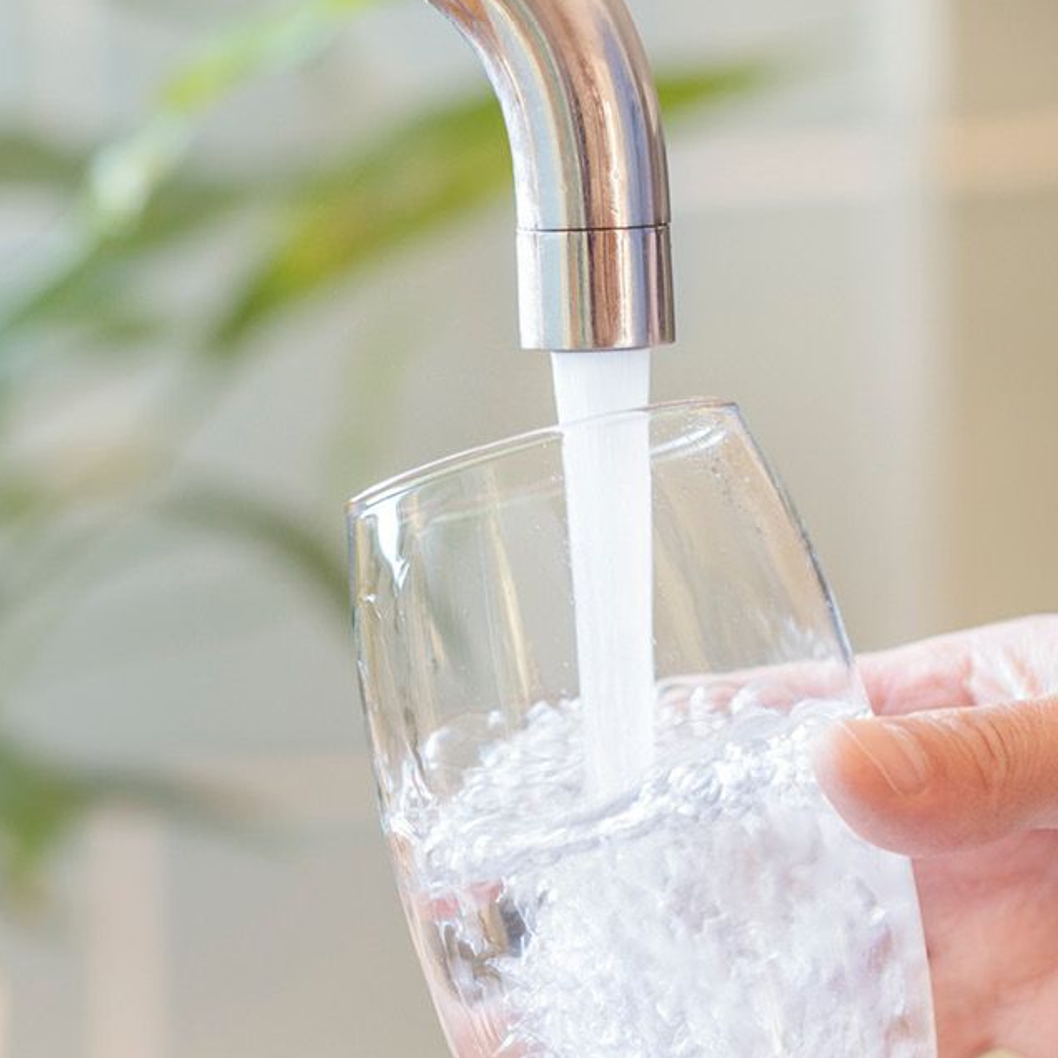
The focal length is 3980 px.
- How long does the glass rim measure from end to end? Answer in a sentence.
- At its longest, the glass rim measures roughly 46mm.
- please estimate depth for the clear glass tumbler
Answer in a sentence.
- The z-distance from the camera to the clear glass tumbler is 445mm.
